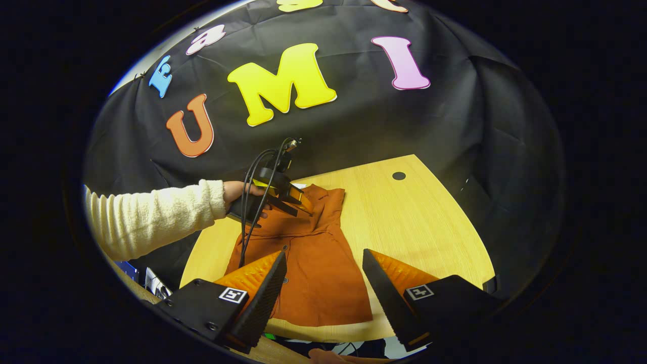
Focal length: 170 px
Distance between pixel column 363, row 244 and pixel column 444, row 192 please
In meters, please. Approximately 0.34 m
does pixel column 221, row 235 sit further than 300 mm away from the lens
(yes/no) Yes
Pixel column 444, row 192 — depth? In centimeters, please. Approximately 45 cm
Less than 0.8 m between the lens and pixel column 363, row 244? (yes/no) Yes
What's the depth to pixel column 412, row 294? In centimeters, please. Approximately 6 cm
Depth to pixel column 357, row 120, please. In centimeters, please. Approximately 55 cm
